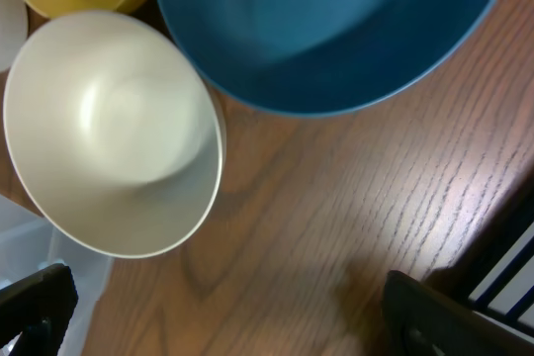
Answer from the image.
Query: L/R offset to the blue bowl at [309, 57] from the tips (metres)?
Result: right: 0.06
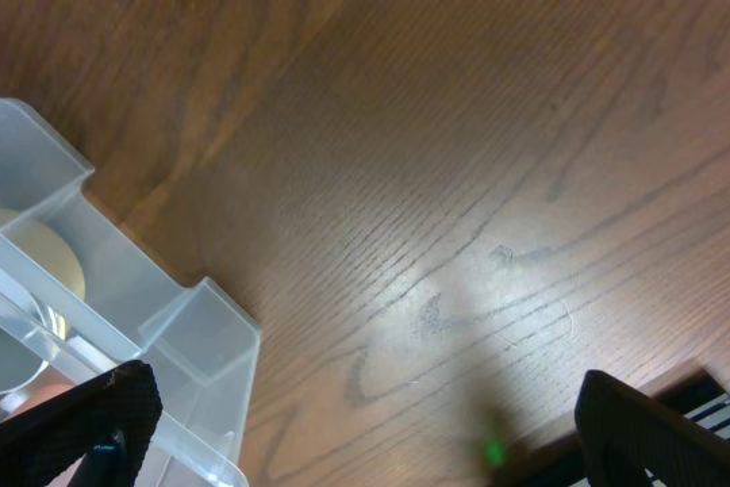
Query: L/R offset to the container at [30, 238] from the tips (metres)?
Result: left: 0.22
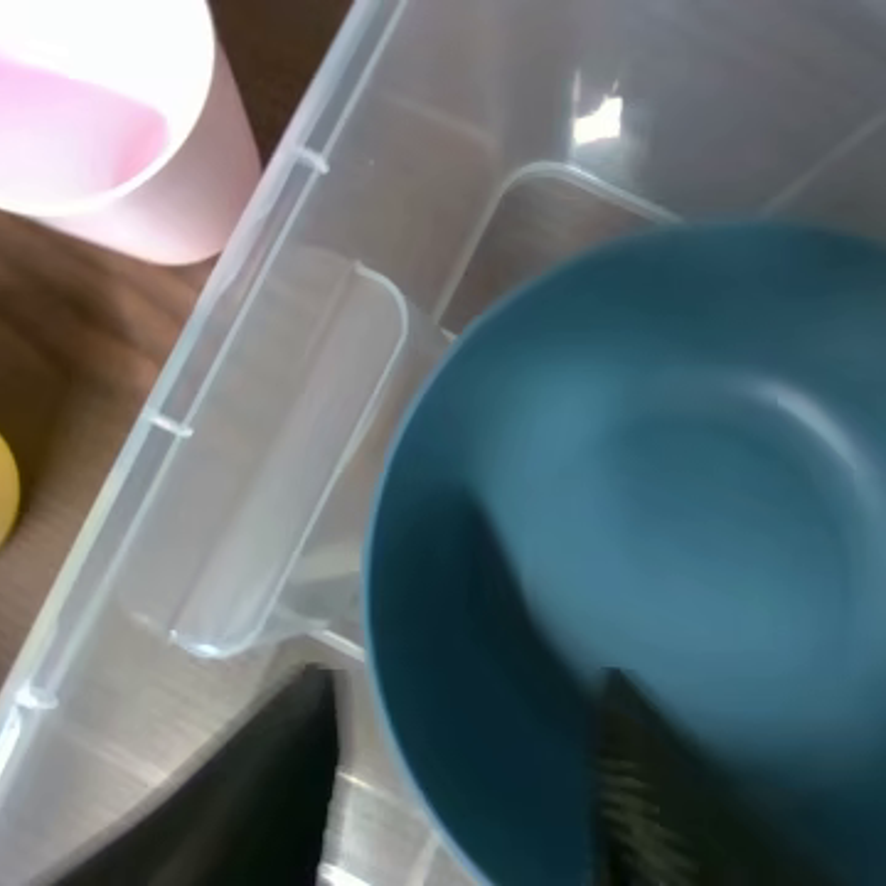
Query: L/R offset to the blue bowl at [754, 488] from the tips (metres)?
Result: right: 0.08
